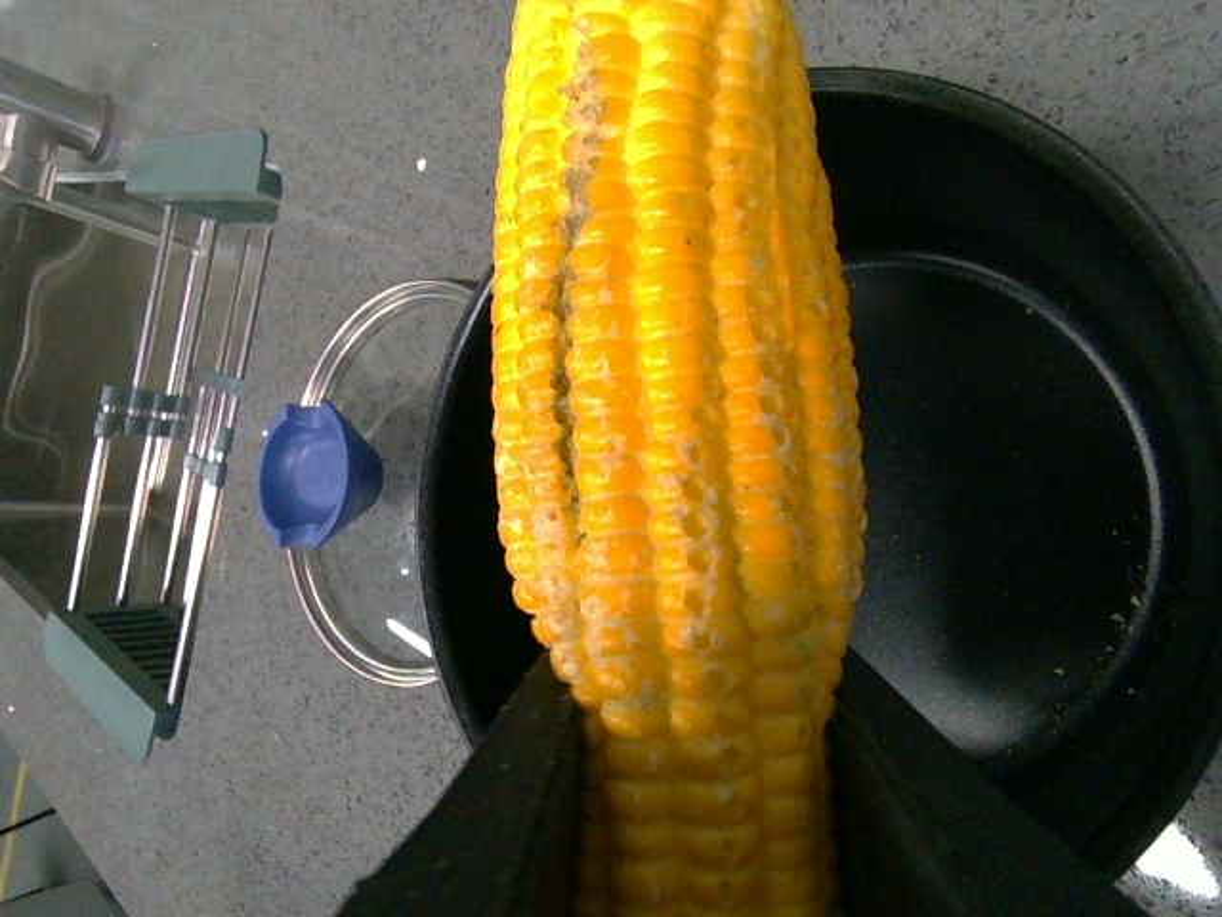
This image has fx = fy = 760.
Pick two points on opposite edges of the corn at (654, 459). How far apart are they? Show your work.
Real span ≈ 4.2 cm
Edges: (496, 466), (860, 450)
Apparent span = √((860 − 496)² + (466 − 450)²) = 364 px
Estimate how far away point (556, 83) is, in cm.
8.8
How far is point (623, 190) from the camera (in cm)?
8.3
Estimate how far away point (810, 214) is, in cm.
9.1
